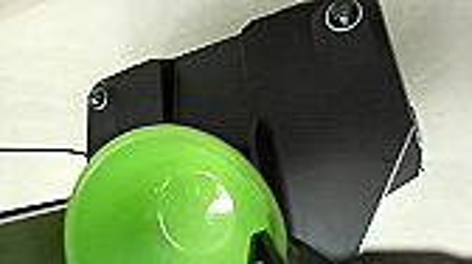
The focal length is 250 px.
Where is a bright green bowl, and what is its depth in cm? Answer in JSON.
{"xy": [172, 203], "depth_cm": 17.4}
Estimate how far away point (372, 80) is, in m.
0.378
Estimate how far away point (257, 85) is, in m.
0.437
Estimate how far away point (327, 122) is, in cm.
38.9
